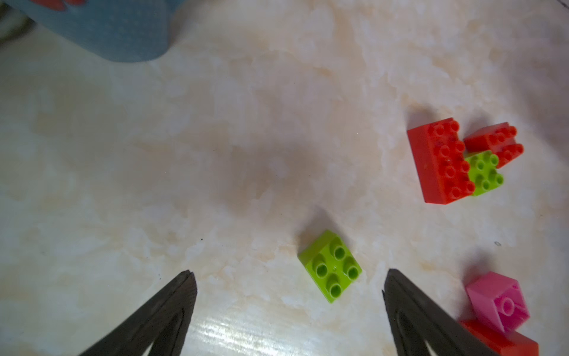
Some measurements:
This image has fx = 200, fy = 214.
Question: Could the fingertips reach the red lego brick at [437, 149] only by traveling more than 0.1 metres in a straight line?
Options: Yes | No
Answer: Yes

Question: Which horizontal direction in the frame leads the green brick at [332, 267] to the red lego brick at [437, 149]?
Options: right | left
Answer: right

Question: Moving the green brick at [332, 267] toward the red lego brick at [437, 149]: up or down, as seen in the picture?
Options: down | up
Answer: up

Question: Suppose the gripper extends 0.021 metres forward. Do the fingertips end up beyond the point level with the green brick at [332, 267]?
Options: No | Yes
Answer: No

